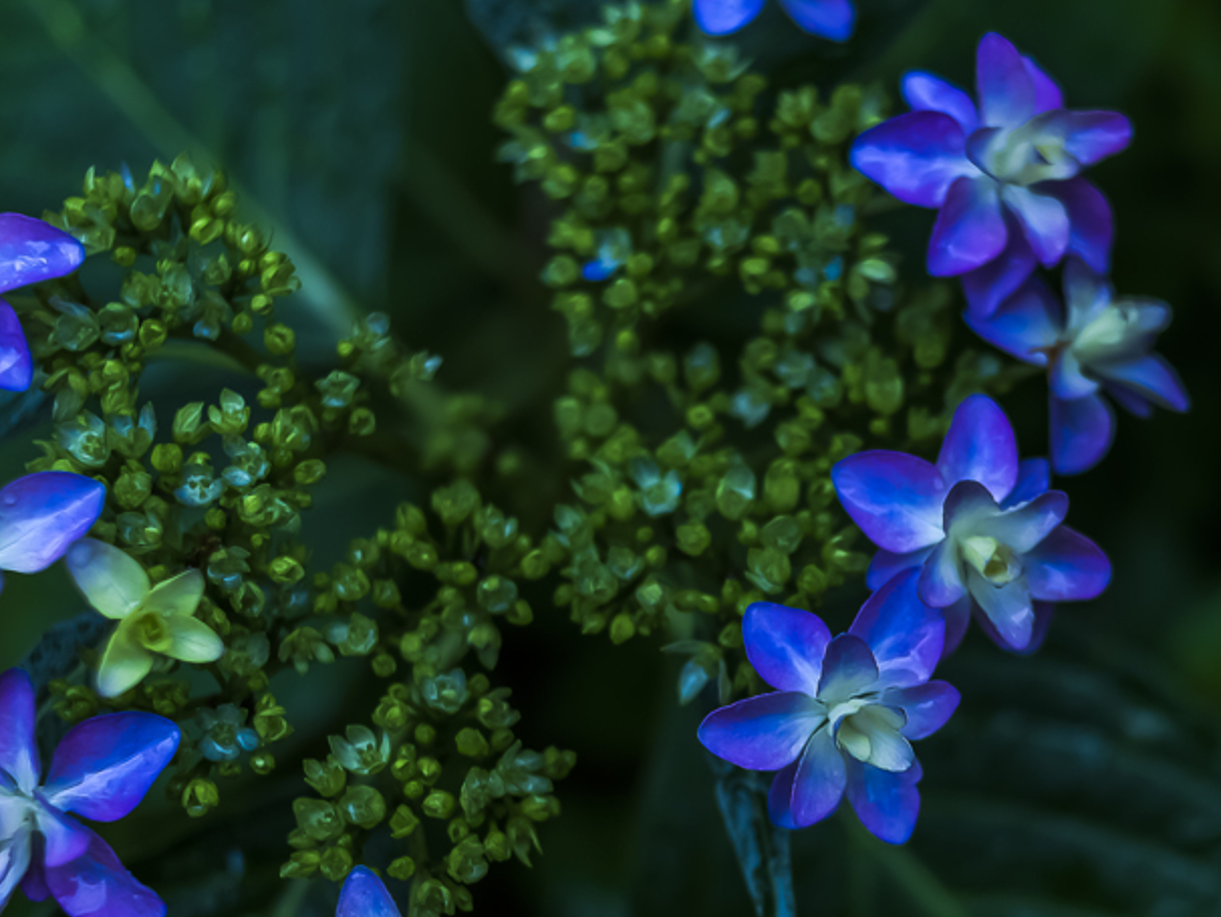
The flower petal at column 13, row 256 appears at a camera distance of 20 cm.
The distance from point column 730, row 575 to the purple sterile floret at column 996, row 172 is 6 cm.
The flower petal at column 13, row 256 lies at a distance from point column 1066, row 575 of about 12 cm.
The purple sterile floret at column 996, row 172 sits 22 cm from the camera.
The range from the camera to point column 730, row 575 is 22 cm.
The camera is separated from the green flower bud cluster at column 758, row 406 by 23 cm.
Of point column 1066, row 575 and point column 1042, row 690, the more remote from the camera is point column 1042, row 690.
